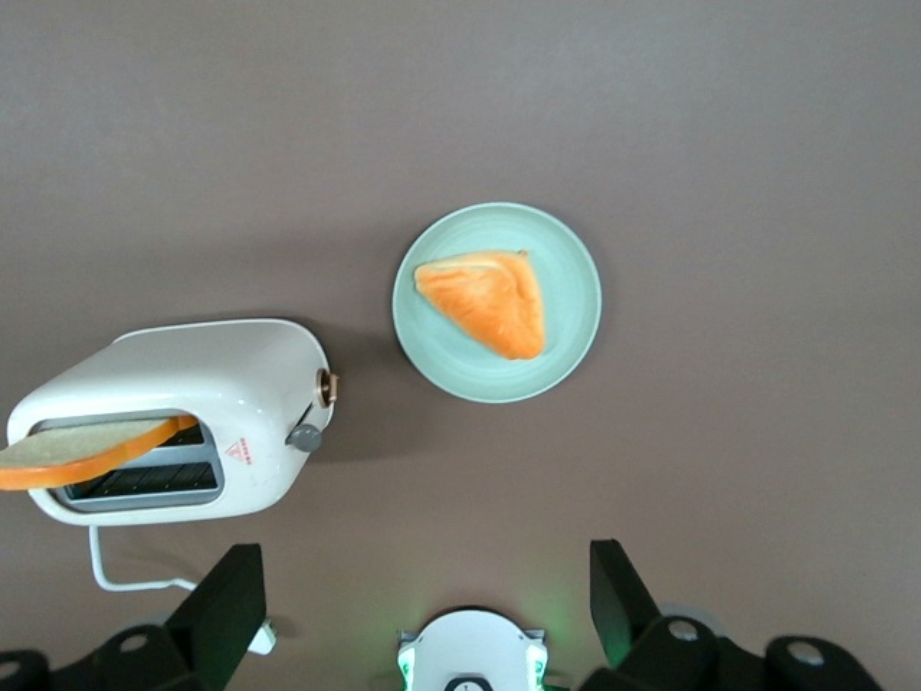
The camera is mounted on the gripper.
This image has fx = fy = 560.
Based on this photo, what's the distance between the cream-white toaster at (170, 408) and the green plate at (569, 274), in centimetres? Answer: 36.4 cm
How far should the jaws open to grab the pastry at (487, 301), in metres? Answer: 0.098 m
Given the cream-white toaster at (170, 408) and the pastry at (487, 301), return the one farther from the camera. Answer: the pastry
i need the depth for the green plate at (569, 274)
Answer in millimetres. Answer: 535 mm
